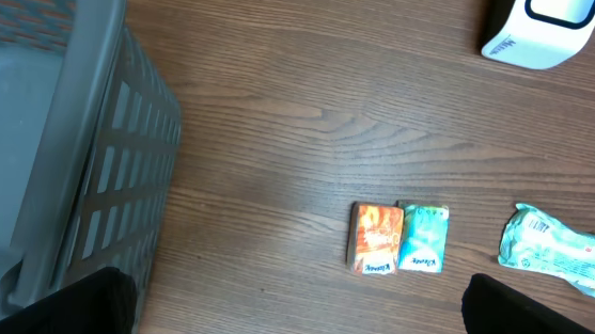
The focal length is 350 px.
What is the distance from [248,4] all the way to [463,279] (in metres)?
0.413

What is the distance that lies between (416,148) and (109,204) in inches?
13.01

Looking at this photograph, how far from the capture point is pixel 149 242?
334 millimetres

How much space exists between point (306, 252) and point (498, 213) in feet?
0.772

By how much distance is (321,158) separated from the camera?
407mm

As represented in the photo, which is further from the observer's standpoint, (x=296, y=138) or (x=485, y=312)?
(x=296, y=138)

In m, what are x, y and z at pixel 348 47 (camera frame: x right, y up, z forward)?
(0.061, 0.142, 0.411)

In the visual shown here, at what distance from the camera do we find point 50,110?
4.51 inches

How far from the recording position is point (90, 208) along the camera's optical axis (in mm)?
174

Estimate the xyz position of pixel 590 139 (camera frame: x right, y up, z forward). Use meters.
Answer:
(0.359, 0.034, 0.423)

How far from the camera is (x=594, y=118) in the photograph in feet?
1.390

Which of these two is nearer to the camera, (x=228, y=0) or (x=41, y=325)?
(x=41, y=325)

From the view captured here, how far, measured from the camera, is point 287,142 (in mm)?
405

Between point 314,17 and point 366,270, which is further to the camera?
point 314,17

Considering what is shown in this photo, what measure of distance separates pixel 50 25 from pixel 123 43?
197mm

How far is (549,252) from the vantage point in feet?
1.299

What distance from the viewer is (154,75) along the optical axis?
0.243 meters

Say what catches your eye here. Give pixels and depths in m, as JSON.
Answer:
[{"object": "table", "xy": [454, 112], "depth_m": 0.415}, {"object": "grey slatted basket", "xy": [48, 133], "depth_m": 0.114}]
